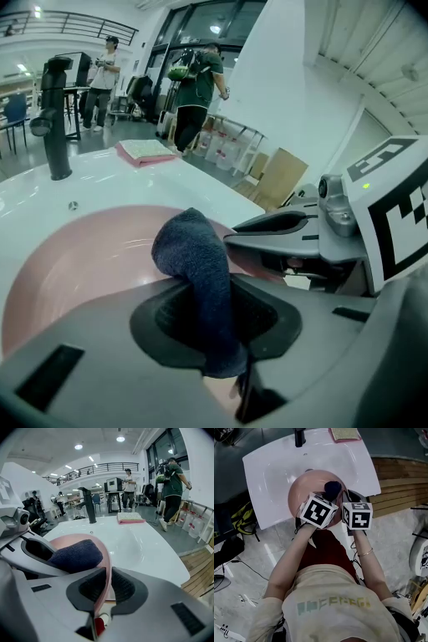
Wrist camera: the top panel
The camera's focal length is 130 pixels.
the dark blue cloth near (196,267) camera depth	9 centimetres
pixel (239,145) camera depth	198 centimetres
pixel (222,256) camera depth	10 centimetres
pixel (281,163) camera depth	213 centimetres
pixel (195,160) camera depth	202 centimetres
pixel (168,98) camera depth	275 centimetres
